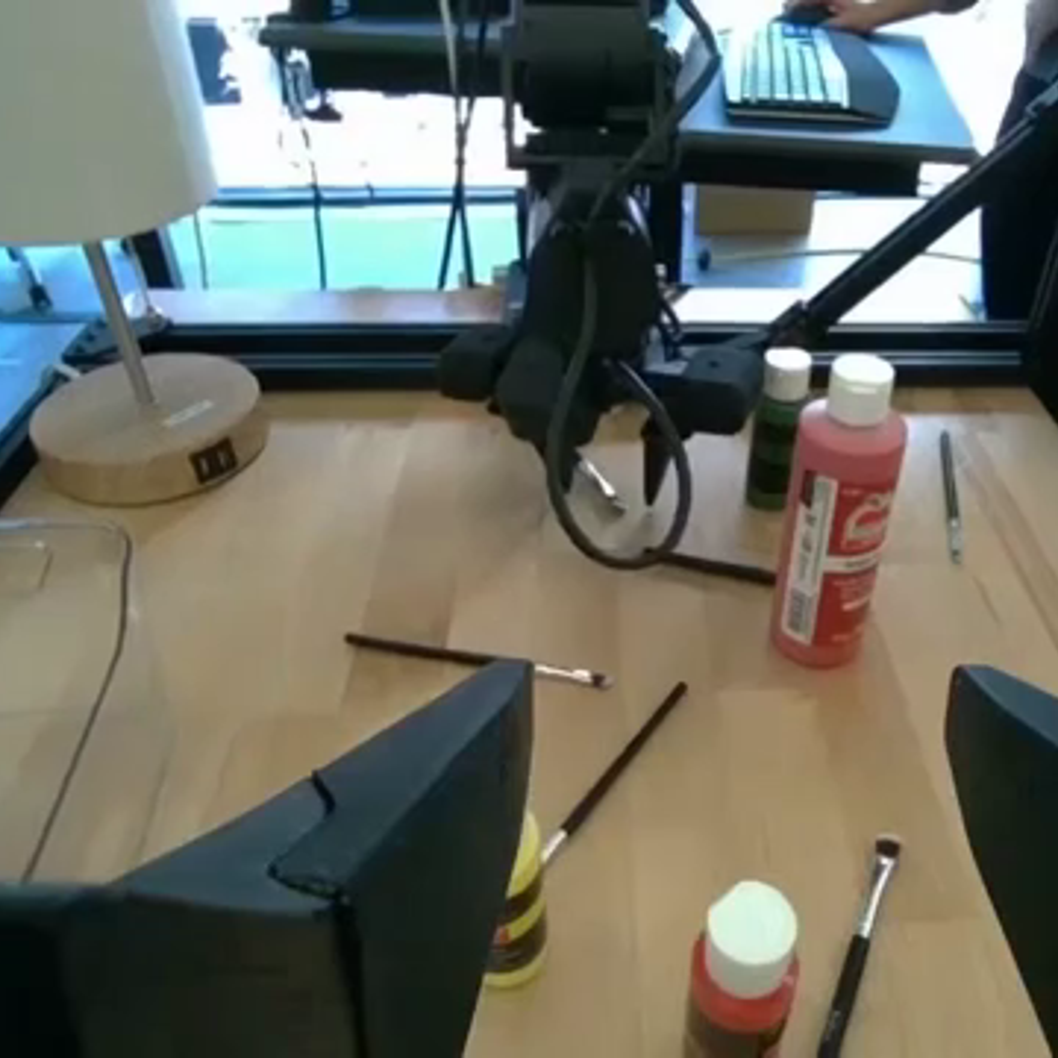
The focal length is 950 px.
Q1. How wide does the hand have to open to take the red bottle located at (853, 436) (centimeters)?
A1. I'd say 4.6 centimeters.

Q2. Report the depth value at the cap located at (859, 371). (in centimeters)
A2. It's about 41.2 centimeters away.

